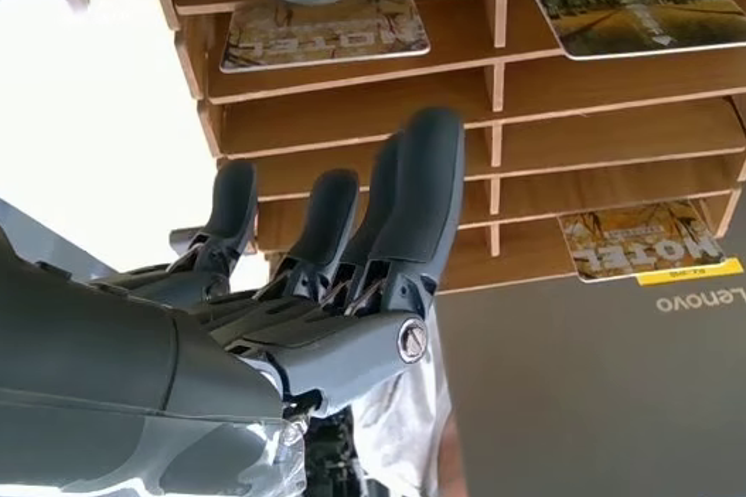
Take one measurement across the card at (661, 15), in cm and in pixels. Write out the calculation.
Real size ≈ 5.2 cm
Edges: (550, 22), (741, 10)
Size in the image = √((741 − 550)² + (22 − 10)²) = 191 px
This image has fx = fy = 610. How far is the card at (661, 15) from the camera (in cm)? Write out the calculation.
Depth = focal length × real size ÷ size in the image = 610 × 5.2 ÷ 191 = 16.6 cm
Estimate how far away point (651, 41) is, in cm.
15.5
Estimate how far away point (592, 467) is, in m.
0.338
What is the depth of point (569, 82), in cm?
21.2
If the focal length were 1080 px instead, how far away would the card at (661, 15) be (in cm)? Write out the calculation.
Depth = focal length × real size ÷ size in the image = 1080 × 5.2 ÷ 191 = 29.4 cm
